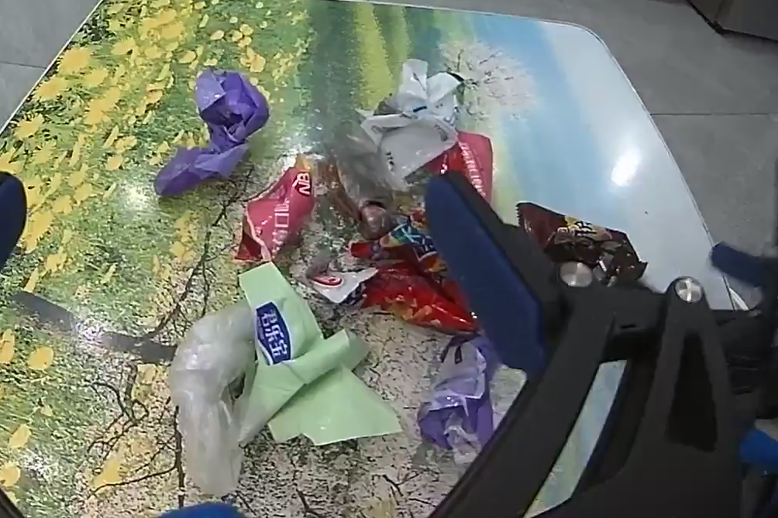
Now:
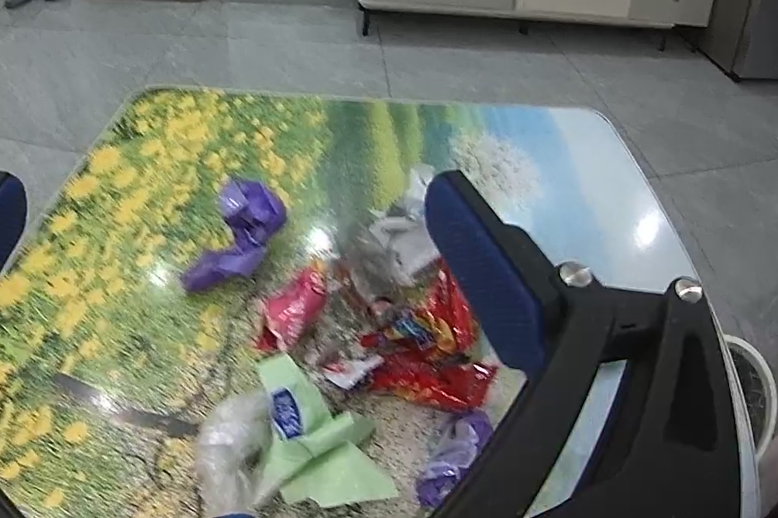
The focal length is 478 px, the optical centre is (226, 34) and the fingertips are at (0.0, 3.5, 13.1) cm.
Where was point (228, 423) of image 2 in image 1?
[207, 344]
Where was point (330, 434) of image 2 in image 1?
[322, 358]
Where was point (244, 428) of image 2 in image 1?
[225, 351]
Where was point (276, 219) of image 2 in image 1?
[257, 114]
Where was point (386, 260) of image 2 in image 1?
[377, 161]
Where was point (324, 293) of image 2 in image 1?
[311, 196]
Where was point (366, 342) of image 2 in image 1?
[357, 252]
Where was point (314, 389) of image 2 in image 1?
[304, 305]
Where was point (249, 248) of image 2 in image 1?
[228, 146]
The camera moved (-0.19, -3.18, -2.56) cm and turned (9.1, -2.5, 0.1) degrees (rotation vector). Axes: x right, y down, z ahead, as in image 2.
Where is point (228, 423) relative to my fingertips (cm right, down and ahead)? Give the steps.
In image 1: (207, 344)
Lens distortion: too large to triangulate
Depth by eye: about 19.1 cm
Right of the camera: about 0.1 cm
Down from the camera: about 20.7 cm
From the fingertips = (right, down, depth) - fingertips = (0.1, 20.7, 19.1) - (0.0, 3.5, 13.1) = (0.1, 17.2, 6.0) cm
Would closing now pinch that exact spot? no
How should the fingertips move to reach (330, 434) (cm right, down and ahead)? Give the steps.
In image 1: (322, 358)
Lens distortion: too large to triangulate
Depth by eye: about 17.3 cm
Right of the camera: about 5.3 cm
Down from the camera: about 20.2 cm
From the fingertips = (right, down, depth) - fingertips = (5.3, 20.2, 17.3) - (0.0, 3.5, 13.1) = (5.3, 16.7, 4.2) cm
Would closing now pinch that exact spot? no
